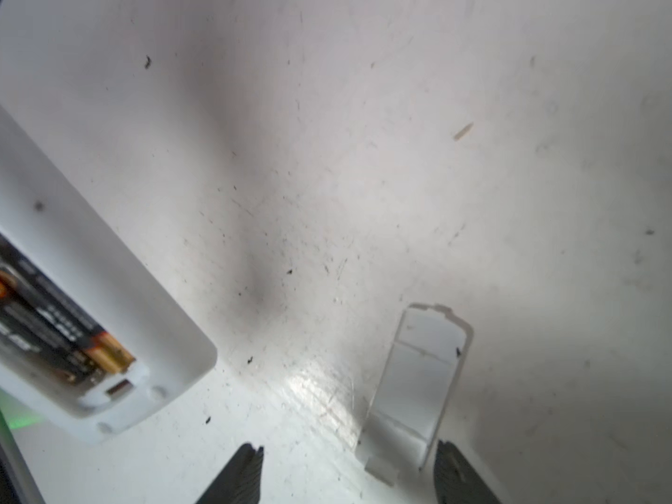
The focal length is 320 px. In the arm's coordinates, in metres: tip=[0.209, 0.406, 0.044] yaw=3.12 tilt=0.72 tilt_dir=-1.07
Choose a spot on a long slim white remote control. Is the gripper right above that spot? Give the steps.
Long slim white remote control: at (84, 245)
Going straight down, the gripper lands at: (377, 427)
Error right in the image ≈ -0.057 m
Error up in the image ≈ 0.056 m
Image right, in the arm's axes = (cos(yaw), sin(yaw)) = (cos(3.12), sin(3.12)) = (-1.000, 0.022)
Image up, in the arm's axes = (-sin(yaw), cos(yaw)) = (-0.022, -1.000)
Move = error right · image right + error up · image up = -0.057 · (-1.000, 0.022) + 0.056 · (-0.022, -1.000) = (0.056, -0.057) m
Goal = tip + move = (0.209, 0.406) + (0.056, -0.057) = (0.265, 0.349) m
Length of the move = √(0.056² + (-0.057)²) = 0.080 m
Lined up (within 0.02 m)? 0.080 ≥ 0.02, so no
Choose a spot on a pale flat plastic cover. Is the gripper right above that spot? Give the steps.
Pale flat plastic cover: at (420, 387)
Going straight down, the gripper lands at: (377, 427)
Error right in the image ≈ 0.017 m
Error up in the image ≈ 0.014 m
Image right, in the arm's axes = (cos(yaw), sin(yaw)) = (cos(3.12), sin(3.12)) = (-1.000, 0.022)
Image up, in the arm's axes = (-sin(yaw), cos(yaw)) = (-0.022, -1.000)
Move = error right · image right + error up · image up = 0.017 · (-1.000, 0.022) + 0.014 · (-0.022, -1.000) = (-0.017, -0.014) m
Goal = tip + move = (0.209, 0.406) + (-0.017, -0.014) = (0.192, 0.392) m
Length of the move = √((-0.017)² + (-0.014)²) = 0.022 m
Lined up (within 0.02 m)? 0.022 ≥ 0.02, so no
